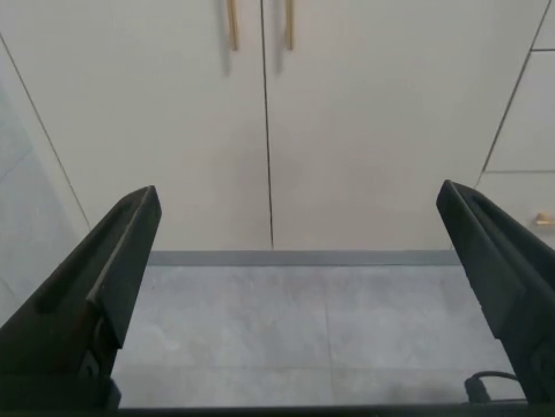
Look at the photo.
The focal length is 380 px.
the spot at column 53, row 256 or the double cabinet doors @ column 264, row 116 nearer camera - the double cabinet doors @ column 264, row 116
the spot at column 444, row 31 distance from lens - 54.6 centimetres
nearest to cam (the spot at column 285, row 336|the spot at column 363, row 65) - the spot at column 363, row 65
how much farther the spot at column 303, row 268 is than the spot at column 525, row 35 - 38.7 centimetres
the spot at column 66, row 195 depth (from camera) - 74.3 centimetres
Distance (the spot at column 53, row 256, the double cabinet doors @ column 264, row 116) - 50.7 centimetres
